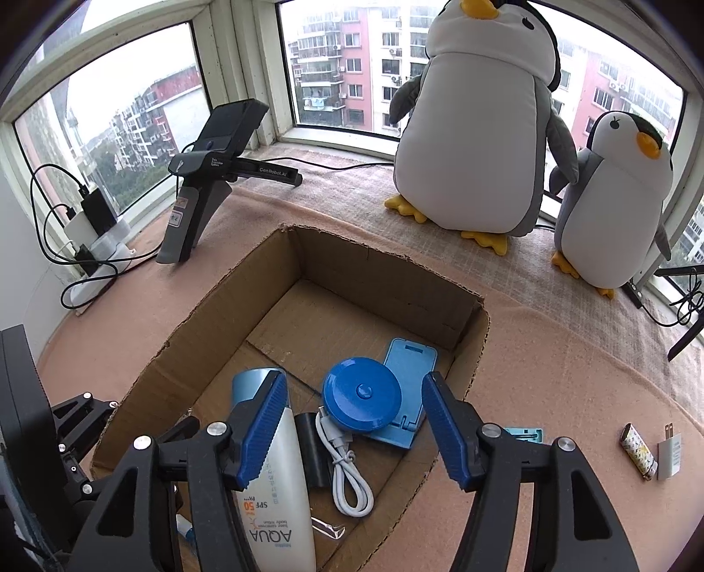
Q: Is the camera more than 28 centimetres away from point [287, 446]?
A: no
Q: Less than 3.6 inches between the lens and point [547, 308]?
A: no
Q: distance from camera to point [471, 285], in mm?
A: approx. 241 millimetres
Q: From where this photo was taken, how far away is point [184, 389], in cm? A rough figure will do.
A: approx. 17 centimetres
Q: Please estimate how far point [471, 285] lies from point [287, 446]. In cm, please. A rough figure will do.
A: approx. 21 centimetres
